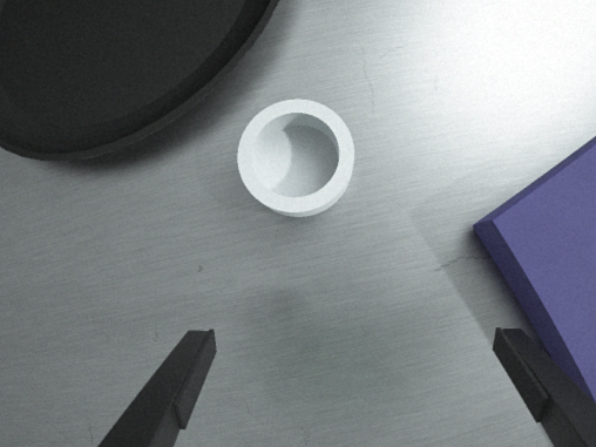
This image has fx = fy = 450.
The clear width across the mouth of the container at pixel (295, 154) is 3 cm.
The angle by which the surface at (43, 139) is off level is 27 deg.
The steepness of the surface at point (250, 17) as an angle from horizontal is 26 deg.
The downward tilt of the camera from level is 82 deg.
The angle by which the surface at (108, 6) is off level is 0 deg.
